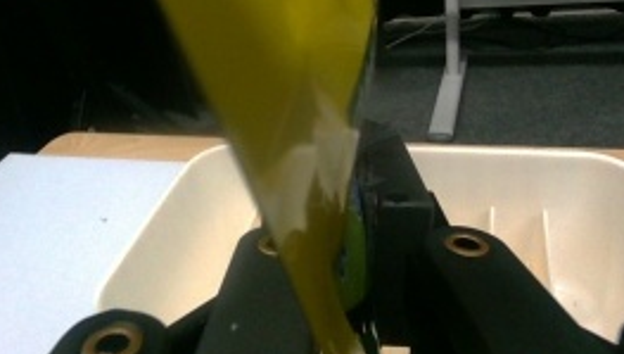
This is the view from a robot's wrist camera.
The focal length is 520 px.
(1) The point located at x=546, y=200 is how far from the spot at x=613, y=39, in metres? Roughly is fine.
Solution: 1.83
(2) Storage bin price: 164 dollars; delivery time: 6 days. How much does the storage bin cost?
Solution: 164 dollars
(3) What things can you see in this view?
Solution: A shiny yellow item, black gripper parts, a cream plastic bin, a white surface with a wooden edge, and a grey metal leg on a dark floor.
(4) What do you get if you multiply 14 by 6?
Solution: 84
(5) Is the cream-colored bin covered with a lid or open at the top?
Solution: Open at the top
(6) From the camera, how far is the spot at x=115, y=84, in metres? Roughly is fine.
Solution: 1.53
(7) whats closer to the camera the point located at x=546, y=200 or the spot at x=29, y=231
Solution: point located at x=546, y=200
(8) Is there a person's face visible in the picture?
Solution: No
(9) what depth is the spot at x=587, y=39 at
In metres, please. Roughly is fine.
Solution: 1.80
